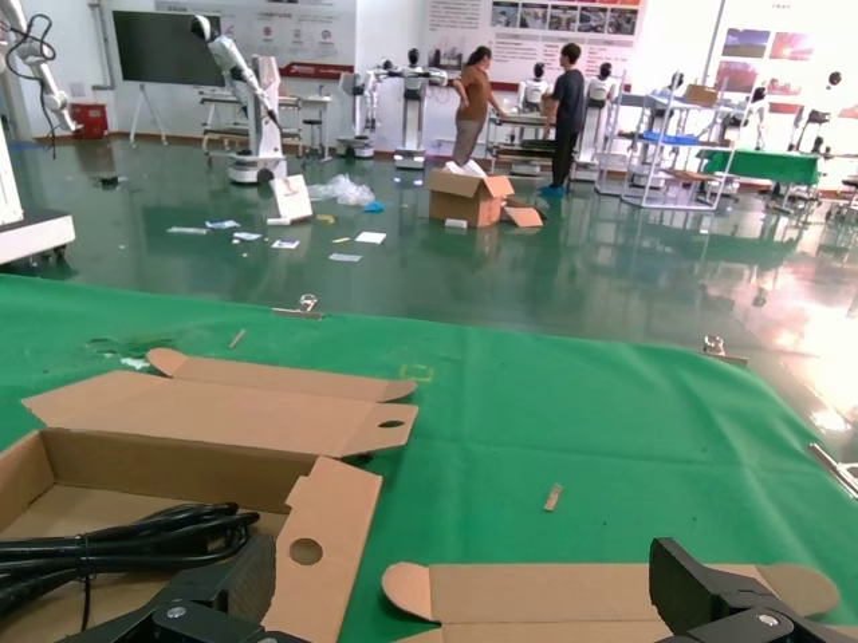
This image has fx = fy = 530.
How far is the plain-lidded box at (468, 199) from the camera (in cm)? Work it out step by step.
Physical size: about 57.8 cm
Opposite edges: (431, 196), (500, 202)
Size in pixels = sqrt((500 - 431)^2 + (202 - 196)^2) = 69 px
Depth = focal length * physical size / size in pixels = 530 * 57.8 / 69 = 444.0 cm
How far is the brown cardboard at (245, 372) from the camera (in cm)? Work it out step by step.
Physical size: about 29.5 cm
Opposite edges: (149, 360), (407, 394)
Size in pixels = sqrt((407 - 149)^2 + (394 - 360)^2) = 260 px
Depth = focal length * physical size / size in pixels = 530 * 29.5 / 260 = 60.1 cm
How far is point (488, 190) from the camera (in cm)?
416.5
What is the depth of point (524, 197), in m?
5.050
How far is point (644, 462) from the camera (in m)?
0.500
